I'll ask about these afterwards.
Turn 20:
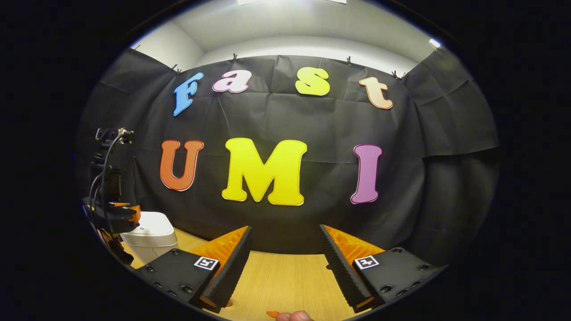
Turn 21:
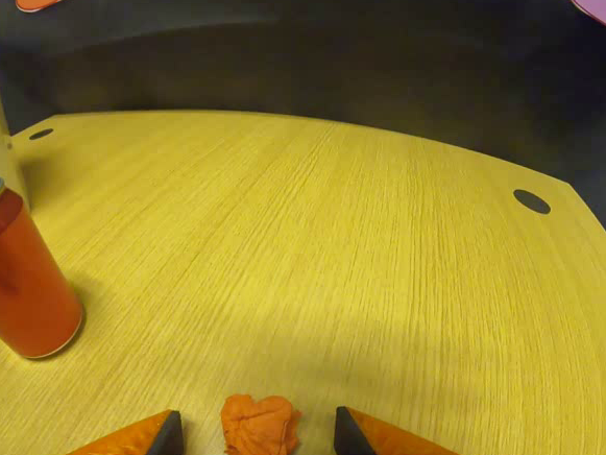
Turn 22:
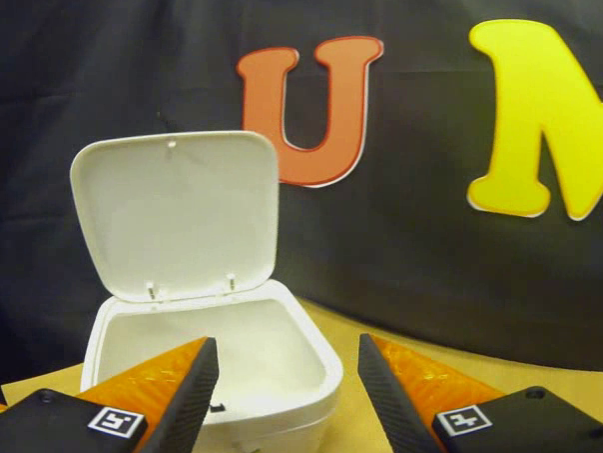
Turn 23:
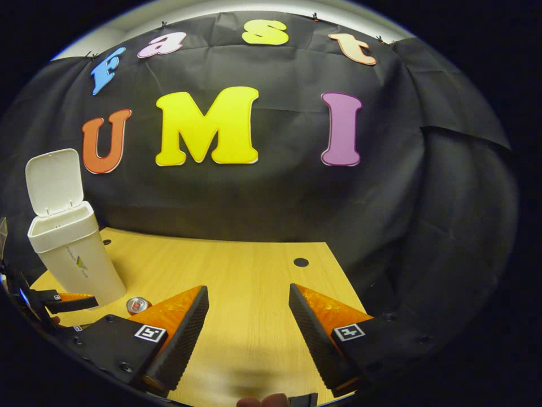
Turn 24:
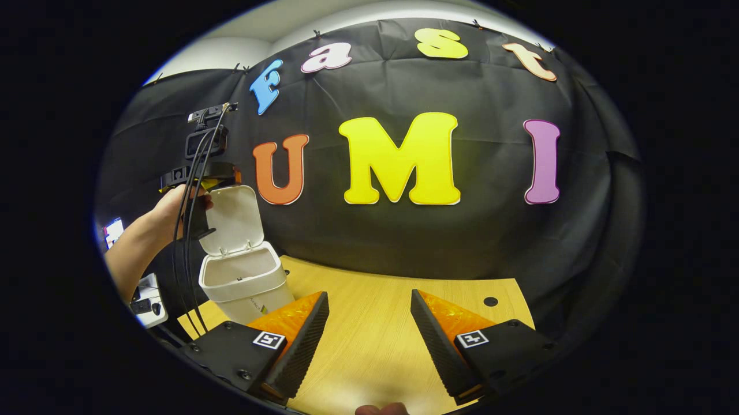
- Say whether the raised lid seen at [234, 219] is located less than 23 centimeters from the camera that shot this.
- no
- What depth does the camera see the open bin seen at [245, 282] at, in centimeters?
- about 26.3 centimeters
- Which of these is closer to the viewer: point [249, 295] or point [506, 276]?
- point [249, 295]
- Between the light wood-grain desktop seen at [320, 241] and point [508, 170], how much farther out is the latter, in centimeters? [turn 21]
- about 18.7 centimeters
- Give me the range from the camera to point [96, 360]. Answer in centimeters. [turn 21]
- about 15.6 centimeters
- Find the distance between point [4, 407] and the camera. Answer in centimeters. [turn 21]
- about 11.0 centimeters
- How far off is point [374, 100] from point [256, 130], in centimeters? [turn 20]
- about 73.0 centimeters
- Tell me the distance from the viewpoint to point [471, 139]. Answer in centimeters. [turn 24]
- about 42.4 centimeters
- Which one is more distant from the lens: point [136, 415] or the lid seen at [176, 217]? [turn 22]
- the lid seen at [176, 217]
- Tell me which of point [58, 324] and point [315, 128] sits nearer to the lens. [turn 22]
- point [315, 128]
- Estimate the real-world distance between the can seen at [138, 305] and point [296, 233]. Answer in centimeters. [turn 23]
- about 60.5 centimeters
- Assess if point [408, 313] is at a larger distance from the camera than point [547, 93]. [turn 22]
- yes
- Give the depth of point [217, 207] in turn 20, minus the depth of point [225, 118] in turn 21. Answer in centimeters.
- 7.6 centimeters
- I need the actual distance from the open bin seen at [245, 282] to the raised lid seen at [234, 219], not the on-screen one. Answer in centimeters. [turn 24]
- about 24.3 centimeters
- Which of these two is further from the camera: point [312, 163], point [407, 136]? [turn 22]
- point [312, 163]
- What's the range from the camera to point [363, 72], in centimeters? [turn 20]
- about 71.8 centimeters
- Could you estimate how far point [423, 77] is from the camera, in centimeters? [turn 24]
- about 43.4 centimeters
